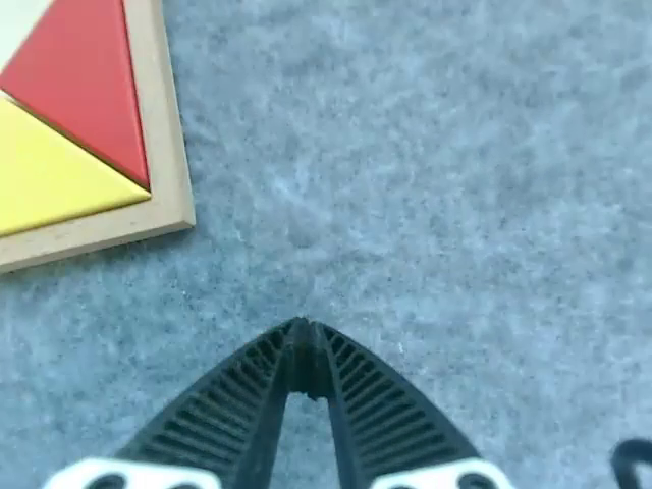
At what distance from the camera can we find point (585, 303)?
127mm

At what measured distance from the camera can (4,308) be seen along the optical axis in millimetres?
150

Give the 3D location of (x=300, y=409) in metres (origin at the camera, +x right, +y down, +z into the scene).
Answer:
(-0.011, 0.047, 0.132)

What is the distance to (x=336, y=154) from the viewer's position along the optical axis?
0.142 meters

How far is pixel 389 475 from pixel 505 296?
0.226 ft

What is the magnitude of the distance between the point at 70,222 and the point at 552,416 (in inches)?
5.90

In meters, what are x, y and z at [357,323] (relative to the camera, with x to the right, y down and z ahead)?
(0.006, 0.023, 0.134)

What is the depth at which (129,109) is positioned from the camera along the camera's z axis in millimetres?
144

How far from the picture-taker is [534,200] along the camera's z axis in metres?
0.132

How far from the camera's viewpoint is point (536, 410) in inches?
4.90

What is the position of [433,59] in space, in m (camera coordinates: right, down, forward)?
(0.030, -0.057, 0.143)

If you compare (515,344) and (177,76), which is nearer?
(515,344)

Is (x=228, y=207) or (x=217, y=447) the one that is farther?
(x=228, y=207)

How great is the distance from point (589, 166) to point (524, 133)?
0.80 inches

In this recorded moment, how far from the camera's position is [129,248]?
0.147m

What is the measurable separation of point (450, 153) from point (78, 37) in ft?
0.412

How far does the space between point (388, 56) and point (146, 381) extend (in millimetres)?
125

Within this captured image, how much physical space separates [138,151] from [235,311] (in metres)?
0.057

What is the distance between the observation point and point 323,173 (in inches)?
5.59

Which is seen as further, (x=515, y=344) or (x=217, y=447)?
(x=515, y=344)

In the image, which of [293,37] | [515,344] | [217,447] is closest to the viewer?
[217,447]

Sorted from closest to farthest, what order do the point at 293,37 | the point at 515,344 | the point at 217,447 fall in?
the point at 217,447 < the point at 515,344 < the point at 293,37

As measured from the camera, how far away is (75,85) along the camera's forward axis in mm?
147
